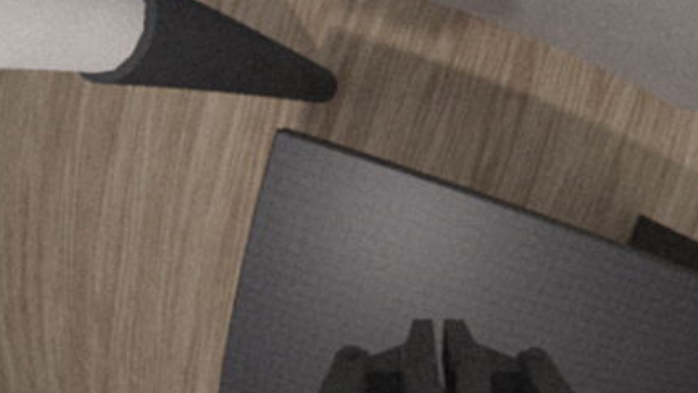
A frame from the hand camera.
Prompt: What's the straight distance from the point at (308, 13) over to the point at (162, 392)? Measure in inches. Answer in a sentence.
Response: The direct distance between the point at (308, 13) and the point at (162, 392) works out to 50.2 inches.

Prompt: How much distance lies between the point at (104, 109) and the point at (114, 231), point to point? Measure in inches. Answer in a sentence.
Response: The distance of the point at (104, 109) from the point at (114, 231) is about 14.4 inches.

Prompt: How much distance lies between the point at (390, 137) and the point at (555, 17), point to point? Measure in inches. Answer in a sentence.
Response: Taking depth into account, the point at (390, 137) and the point at (555, 17) are 19.1 inches apart.

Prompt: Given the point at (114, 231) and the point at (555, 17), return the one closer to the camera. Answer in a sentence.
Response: Checking the point at (114, 231) against the point at (555, 17), the one with less depth is the point at (555, 17).

